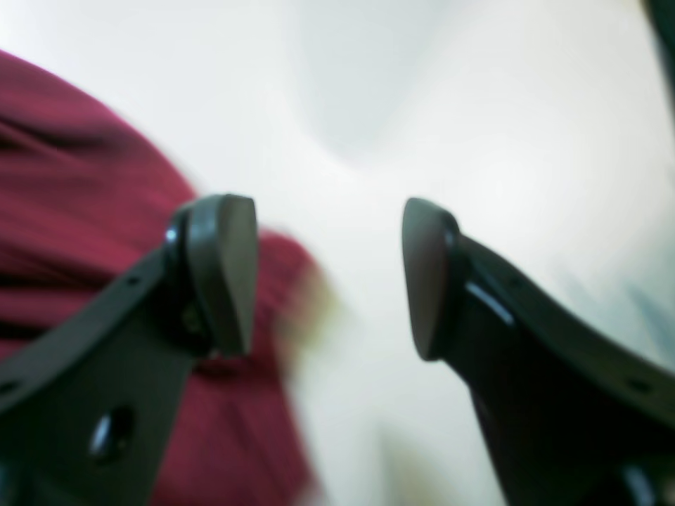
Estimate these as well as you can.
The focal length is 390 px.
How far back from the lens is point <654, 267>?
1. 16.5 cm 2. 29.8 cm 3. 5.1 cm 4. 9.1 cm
2. 29.8 cm

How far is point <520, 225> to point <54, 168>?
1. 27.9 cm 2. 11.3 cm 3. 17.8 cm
1. 27.9 cm

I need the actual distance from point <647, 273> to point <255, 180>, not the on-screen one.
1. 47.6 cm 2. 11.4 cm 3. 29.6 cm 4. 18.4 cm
3. 29.6 cm

